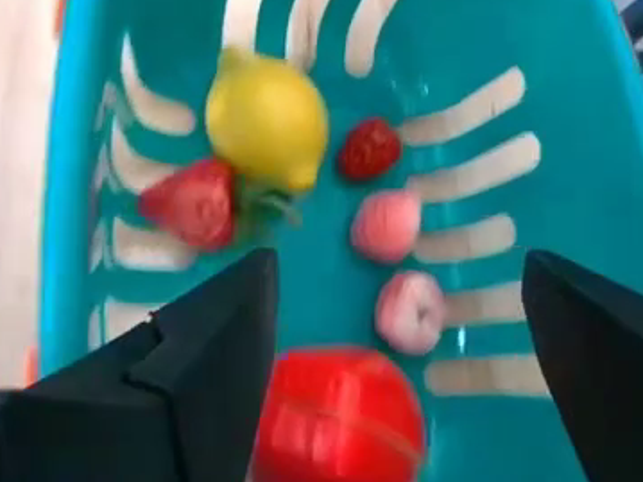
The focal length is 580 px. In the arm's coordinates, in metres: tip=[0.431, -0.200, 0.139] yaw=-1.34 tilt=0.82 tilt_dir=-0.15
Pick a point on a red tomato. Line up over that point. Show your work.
Red tomato: pixel (335, 409)
Spot straight below the gripper: (252, 345)
Gap right in the image ≈ 0.014 m
Gap up in the image ≈ -0.024 m
Image right, in the arm's axes = (cos(yaw), sin(yaw)) = (cos(-1.34), sin(-1.34)) = (0.229, -0.973)
Image up, in the arm's axes = (-sin(yaw), cos(yaw)) = (0.973, 0.229)
Move = gap right × image right + gap up × image up = 0.014 × (0.229, -0.973) + (-0.024) × (0.973, 0.229) = (-0.020, -0.019) m
Goal = tip + move = (0.431, -0.200) + (-0.020, -0.019) = (0.411, -0.219) m
Length of the move = √((-0.020)² + (-0.019)²) = 0.028 m
Lined up to begin with (within 0.02 m)? 0.028 ≥ 0.02, so no
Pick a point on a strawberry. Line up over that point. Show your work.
Strawberry: pixel (194, 201)
Spot straight below the gripper: (252, 345)
Gap right in the image ≈ -0.031 m
Gap up in the image ≈ 0.043 m
Image right, in the arm's axes = (cos(yaw), sin(yaw)) = (cos(-1.34), sin(-1.34)) = (0.229, -0.973)
Image up, in the arm's axes = (-sin(yaw), cos(yaw)) = (0.973, 0.229)
Move = gap right × image right + gap up × image up = -0.031 × (0.229, -0.973) + 0.043 × (0.973, 0.229) = (0.035, 0.040) m
Goal = tip + move = (0.431, -0.200) + (0.035, 0.040) = (0.466, -0.160) m
Length of the move = √(0.035² + 0.040²) = 0.053 m
Lined up to begin with (within 0.02 m)? 0.053 ≥ 0.02, so no
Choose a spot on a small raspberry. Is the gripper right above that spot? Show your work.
Small raspberry: pixel (371, 149)
Spot straight below the gripper: (252, 345)
Gap right in the image ≈ 0.038 m
Gap up in the image ≈ 0.076 m
Image right, in the arm's axes = (cos(yaw), sin(yaw)) = (cos(-1.34), sin(-1.34)) = (0.229, -0.973)
Image up, in the arm's axes = (-sin(yaw), cos(yaw)) = (0.973, 0.229)
Move = gap right × image right + gap up × image up = 0.038 × (0.229, -0.973) + 0.076 × (0.973, 0.229) = (0.083, -0.020) m
Goal = tip + move = (0.431, -0.200) + (0.083, -0.020) = (0.514, -0.220) m
Length of the move = √(0.083² + (-0.020)²) = 0.085 m
Lined up (within 0.02 m)? 0.085 ≥ 0.02, so no
